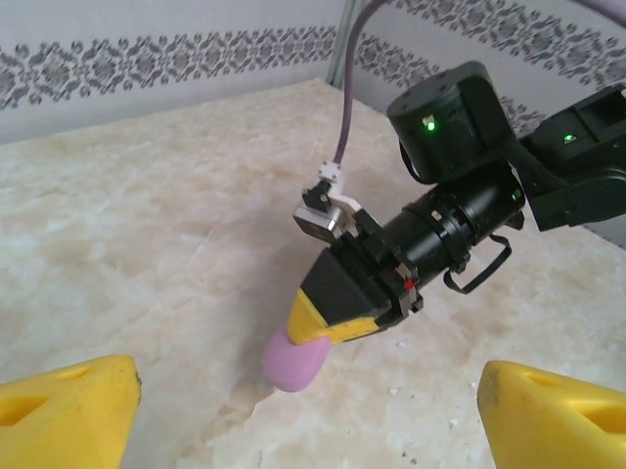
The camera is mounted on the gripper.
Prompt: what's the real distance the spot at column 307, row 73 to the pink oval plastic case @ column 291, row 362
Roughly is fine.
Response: 70 cm

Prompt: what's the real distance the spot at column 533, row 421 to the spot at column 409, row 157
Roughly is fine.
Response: 24 cm

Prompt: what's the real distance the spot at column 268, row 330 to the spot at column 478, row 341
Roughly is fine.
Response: 22 cm

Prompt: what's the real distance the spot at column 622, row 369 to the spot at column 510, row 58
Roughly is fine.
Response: 51 cm

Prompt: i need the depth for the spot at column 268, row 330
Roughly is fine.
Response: Its depth is about 35 cm.

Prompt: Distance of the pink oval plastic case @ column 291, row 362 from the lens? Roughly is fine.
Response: It's roughly 28 cm from the lens.

